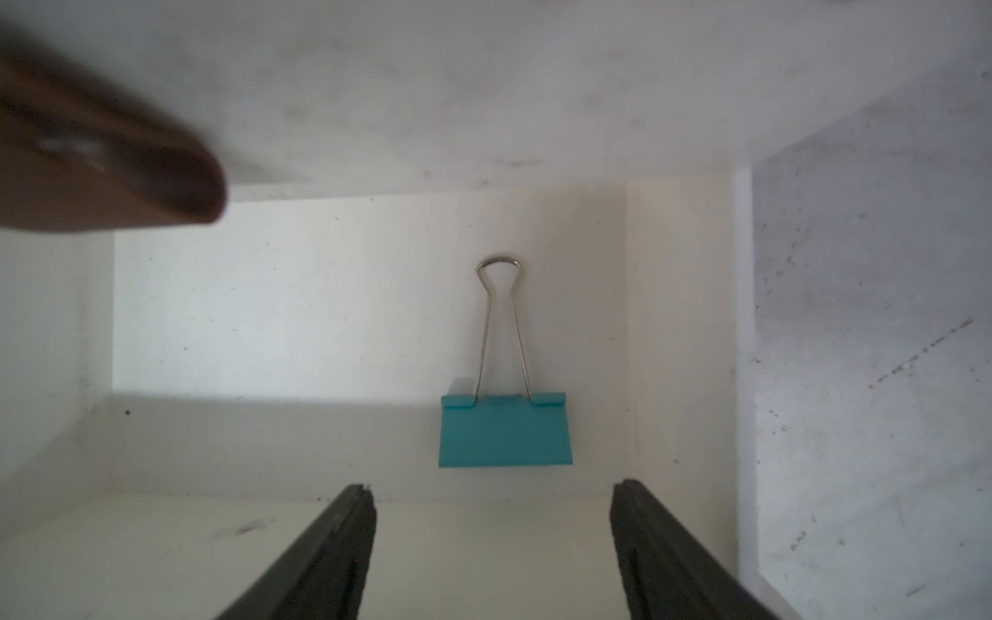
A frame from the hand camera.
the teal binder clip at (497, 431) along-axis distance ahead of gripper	1.6 in
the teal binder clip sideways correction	right by 0.1 in
